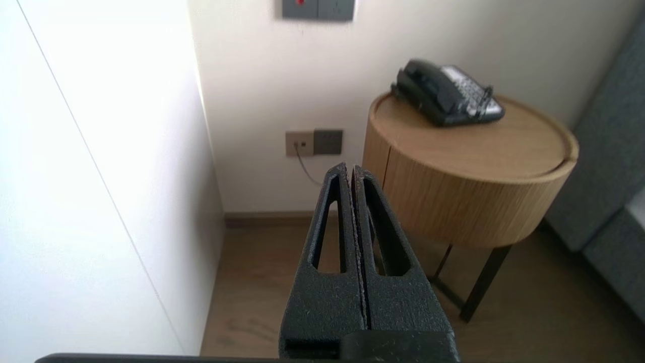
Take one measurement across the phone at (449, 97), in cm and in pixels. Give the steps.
Physical size ≈ 23.2 cm
Edges: (400, 70), (492, 121)
Size in pixels = √((492 - 400)² + (121 - 70)²) = 105 px
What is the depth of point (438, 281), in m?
1.02
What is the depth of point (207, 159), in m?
0.94
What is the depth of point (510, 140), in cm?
63.0
